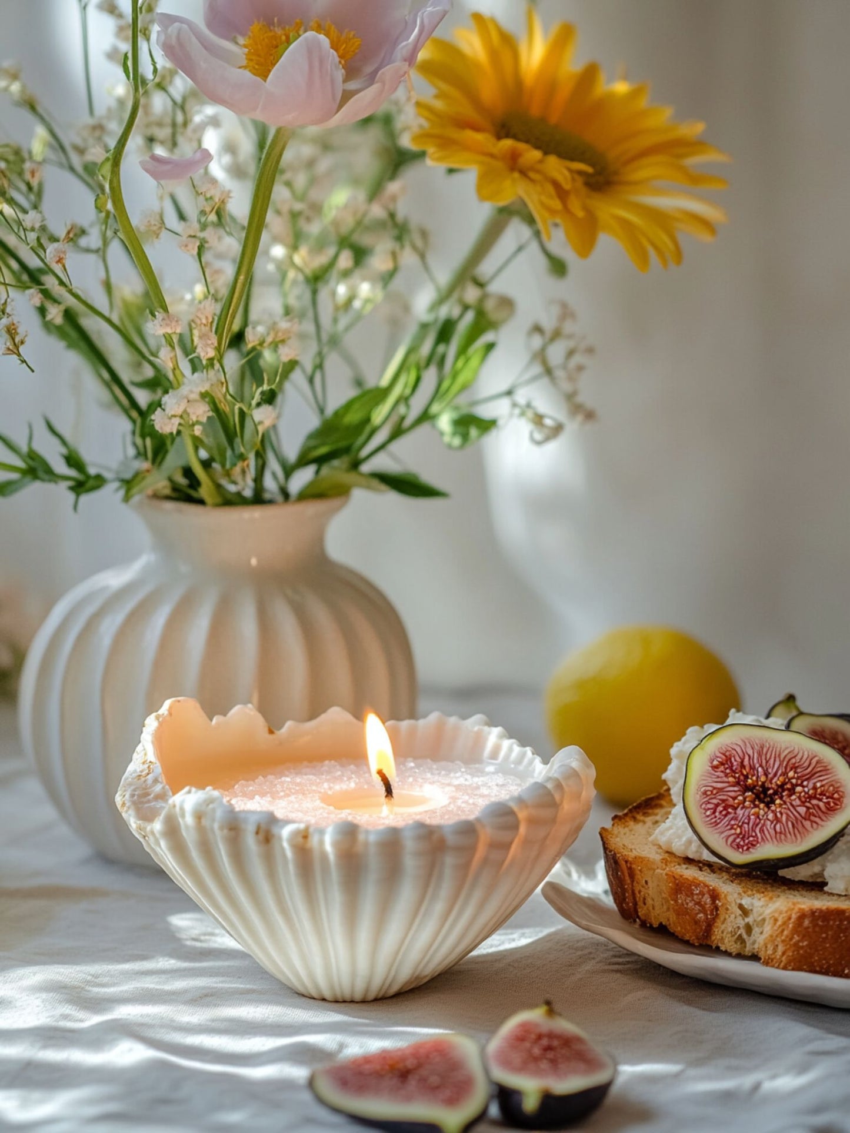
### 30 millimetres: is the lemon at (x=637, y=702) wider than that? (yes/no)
yes

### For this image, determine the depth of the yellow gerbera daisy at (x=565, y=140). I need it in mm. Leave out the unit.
686

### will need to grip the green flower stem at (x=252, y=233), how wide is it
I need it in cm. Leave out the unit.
0.5

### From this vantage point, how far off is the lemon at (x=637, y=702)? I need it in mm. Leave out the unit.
728

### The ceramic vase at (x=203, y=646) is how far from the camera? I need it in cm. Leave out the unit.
65.1

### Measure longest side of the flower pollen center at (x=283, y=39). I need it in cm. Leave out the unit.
3.3

